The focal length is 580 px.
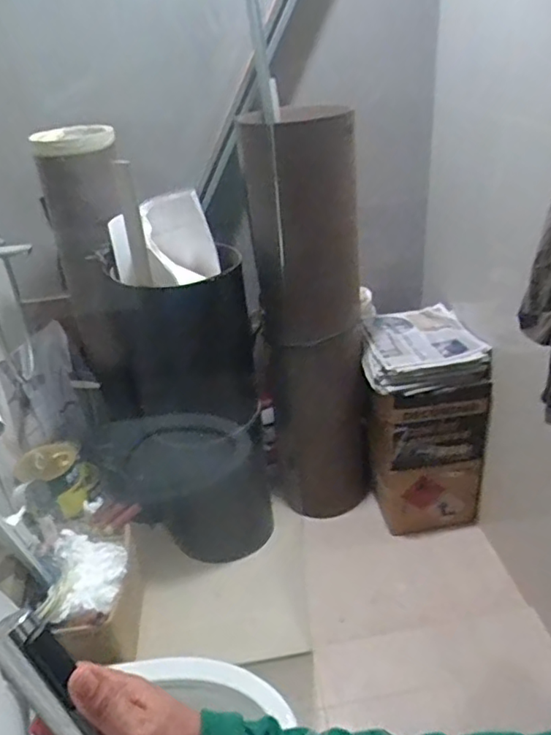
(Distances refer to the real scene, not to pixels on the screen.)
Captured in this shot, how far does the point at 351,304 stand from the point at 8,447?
1.11m

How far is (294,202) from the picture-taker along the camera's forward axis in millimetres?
1524

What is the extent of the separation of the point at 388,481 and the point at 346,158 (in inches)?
38.67

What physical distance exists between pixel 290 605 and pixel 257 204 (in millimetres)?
1129

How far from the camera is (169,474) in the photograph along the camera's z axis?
5.891ft

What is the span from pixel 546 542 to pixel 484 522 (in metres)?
0.21

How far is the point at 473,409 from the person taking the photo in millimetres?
1681

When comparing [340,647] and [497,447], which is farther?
[497,447]

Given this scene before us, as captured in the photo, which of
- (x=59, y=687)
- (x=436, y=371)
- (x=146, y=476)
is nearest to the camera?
(x=59, y=687)

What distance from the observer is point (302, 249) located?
63.22 inches

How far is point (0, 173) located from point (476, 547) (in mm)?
1865

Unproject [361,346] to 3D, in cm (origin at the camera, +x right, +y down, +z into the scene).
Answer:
(25.7, -6.2, 173.3)

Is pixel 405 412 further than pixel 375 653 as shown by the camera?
Yes

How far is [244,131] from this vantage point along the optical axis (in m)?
1.50

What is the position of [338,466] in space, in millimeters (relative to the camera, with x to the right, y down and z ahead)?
(208, 326, 1904)

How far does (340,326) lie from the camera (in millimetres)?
1718

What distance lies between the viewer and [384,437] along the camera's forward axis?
1764 mm

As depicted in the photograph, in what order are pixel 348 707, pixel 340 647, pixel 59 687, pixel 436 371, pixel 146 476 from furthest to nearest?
1. pixel 146 476
2. pixel 436 371
3. pixel 340 647
4. pixel 348 707
5. pixel 59 687

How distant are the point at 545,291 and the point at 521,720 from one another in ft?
3.25

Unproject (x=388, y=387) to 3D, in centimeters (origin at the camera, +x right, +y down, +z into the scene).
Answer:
(32.4, 5.8, 166.1)

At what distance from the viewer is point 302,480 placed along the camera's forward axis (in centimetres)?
197.4

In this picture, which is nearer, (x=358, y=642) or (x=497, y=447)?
(x=358, y=642)

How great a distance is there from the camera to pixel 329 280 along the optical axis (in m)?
1.67
